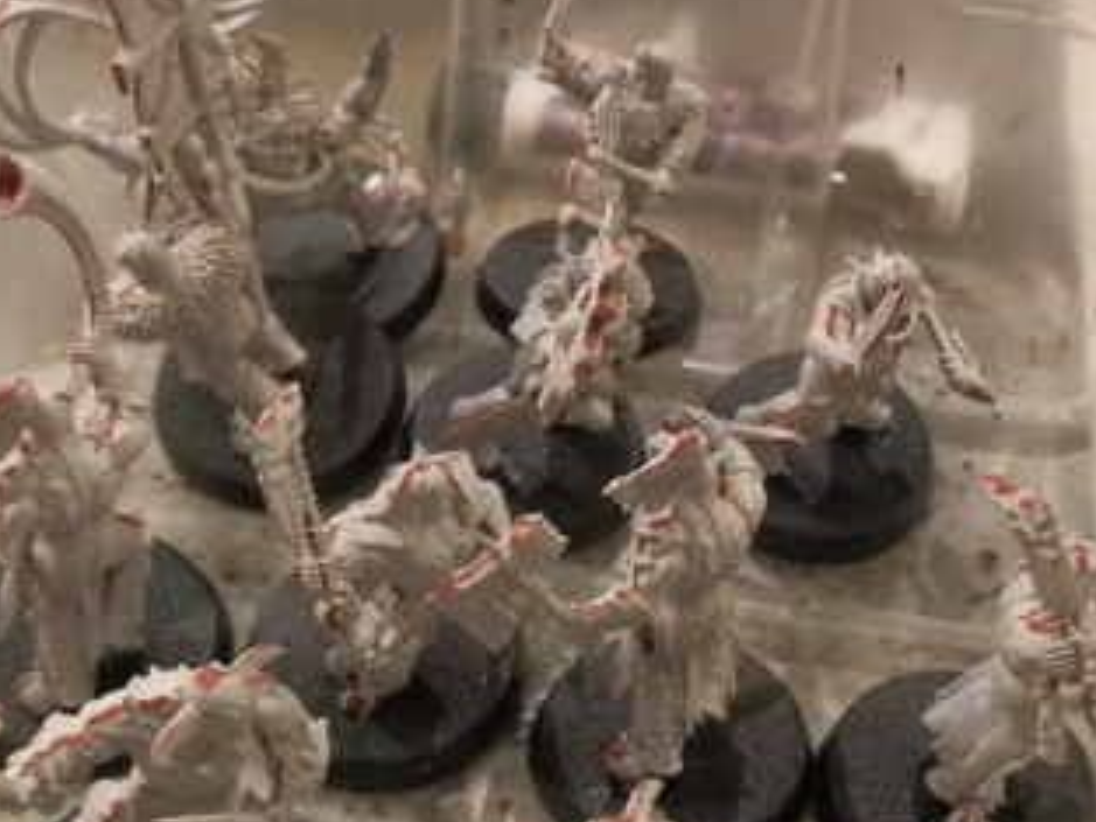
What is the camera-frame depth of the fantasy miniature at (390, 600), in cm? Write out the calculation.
Edge pixels: (543, 518), (332, 785)
Physical span parallel to the image plane ~ 3.5 cm
Span in pixels = sqrt((543 - 332)**2 + (785 - 518)**2) = 340 px
Focal length ~ 1520 px
Depth = focal length * physical span / span in pixels = 1520 * 3.5 / 340 = 15.6 cm
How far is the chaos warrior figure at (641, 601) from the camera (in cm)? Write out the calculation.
Edge pixels: (667, 419), (667, 779)
Physical span parallel to the image plane ~ 3.5 cm
Span in pixels = 779 - 419 = 360 px
Depth = focal length * physical span / span in pixels = 1520 * 3.5 / 360 = 14.8 cm
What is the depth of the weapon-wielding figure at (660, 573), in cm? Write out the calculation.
Edge pixels: (665, 420), (665, 780)
Physical span parallel to the image plane ~ 3.5 cm
Span in pixels = 780 - 420 = 360 px
Depth = focal length * physical span / span in pixels = 1520 * 3.5 / 360 = 14.8 cm
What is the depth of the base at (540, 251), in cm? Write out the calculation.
Edge pixels: (476, 269), (702, 303)
Physical span parallel to the image plane ~ 3.2 cm
Span in pixels = sqrt((702 - 476)**2 + (303 - 269)**2) = 229 px
Depth = focal length * physical span / span in pixels = 1520 * 3.2 / 229 = 21.2 cm
